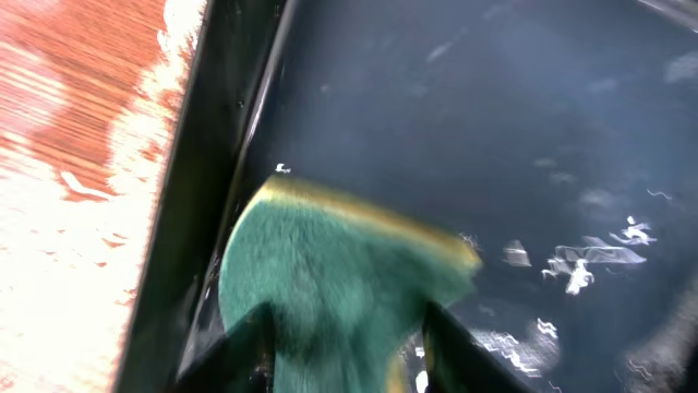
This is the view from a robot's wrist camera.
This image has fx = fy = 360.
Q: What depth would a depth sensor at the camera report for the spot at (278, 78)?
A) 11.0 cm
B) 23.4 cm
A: A
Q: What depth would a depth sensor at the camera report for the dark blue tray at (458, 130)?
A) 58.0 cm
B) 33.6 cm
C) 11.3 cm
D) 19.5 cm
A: C
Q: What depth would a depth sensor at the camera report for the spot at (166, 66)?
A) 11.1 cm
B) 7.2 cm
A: A
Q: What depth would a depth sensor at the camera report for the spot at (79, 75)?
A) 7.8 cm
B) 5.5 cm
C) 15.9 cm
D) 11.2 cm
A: D
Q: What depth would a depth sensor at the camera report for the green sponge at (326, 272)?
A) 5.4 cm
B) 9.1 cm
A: B
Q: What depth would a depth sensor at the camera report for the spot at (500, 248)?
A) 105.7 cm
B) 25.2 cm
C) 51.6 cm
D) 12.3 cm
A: D
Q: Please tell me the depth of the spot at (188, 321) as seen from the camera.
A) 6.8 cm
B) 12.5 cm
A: B
